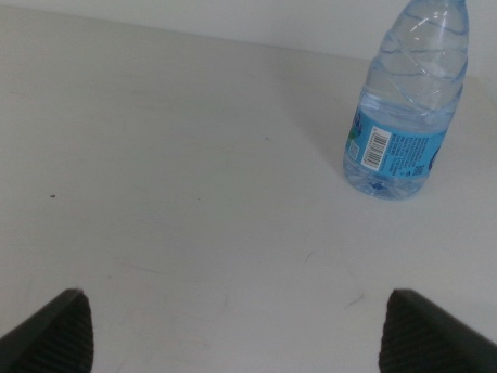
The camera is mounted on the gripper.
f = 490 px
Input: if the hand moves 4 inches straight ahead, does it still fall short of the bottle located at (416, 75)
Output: yes
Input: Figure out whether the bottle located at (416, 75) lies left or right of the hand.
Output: Right, I think.
